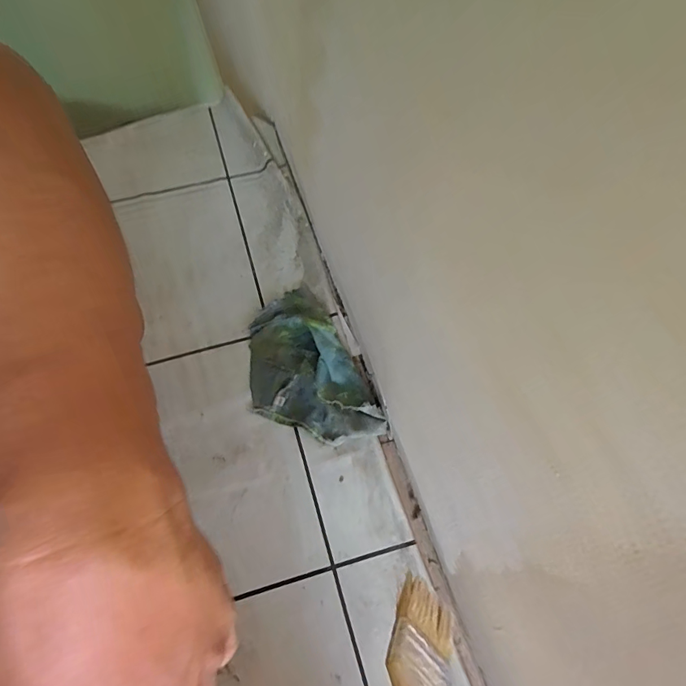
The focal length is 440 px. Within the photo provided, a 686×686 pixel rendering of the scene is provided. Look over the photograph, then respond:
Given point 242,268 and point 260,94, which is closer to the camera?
point 242,268

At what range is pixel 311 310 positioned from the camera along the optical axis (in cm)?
63.1

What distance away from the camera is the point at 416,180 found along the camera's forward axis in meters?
0.669

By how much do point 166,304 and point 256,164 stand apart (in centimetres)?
29.8

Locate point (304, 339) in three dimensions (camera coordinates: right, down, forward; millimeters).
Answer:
(-56, -5, 618)

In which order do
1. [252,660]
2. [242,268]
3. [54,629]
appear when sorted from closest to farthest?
[54,629]
[252,660]
[242,268]

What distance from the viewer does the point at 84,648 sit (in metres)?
0.116

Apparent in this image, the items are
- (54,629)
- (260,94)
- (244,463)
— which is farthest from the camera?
(260,94)

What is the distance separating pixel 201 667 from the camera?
0.498ft

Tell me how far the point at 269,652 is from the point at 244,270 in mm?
516

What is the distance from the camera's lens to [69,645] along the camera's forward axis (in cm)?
11.4

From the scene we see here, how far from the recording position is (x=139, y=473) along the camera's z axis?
0.134 m

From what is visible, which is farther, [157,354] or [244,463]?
[157,354]

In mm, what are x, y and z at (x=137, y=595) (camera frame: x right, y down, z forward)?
(-62, 76, 124)

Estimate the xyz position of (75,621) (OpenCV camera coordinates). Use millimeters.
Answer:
(-75, 78, 114)

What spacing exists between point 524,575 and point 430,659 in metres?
0.098

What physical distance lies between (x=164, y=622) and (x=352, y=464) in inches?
17.10

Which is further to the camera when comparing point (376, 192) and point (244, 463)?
point (376, 192)

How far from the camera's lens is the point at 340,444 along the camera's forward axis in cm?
56.2

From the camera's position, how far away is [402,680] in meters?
0.305

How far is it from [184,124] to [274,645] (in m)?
0.879

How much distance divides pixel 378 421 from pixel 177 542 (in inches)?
17.24

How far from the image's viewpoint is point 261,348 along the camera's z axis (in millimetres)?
619
